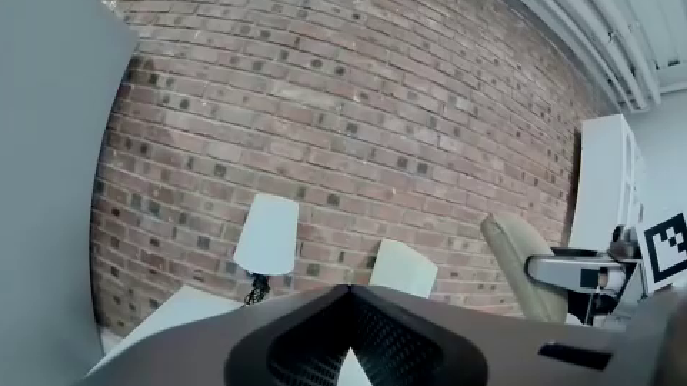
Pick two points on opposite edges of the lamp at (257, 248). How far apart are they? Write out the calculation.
True size ~ 14.6 cm
Opposite edges: (236, 247), (295, 252)
Size in pixels = sqrt((295 - 236)**2 + (252 - 247)**2) = 59 px
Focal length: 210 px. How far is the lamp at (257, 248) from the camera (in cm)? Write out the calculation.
Depth = focal length * true size / size in pixels = 210 * 14.6 / 59 = 52.0 cm
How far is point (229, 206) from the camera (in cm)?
61.6
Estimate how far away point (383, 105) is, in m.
0.723
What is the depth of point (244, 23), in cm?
61.9
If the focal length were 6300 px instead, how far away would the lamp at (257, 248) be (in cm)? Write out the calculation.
Depth = focal length * true size / size in pixels = 6300 * 14.6 / 59 = 1559.0 cm
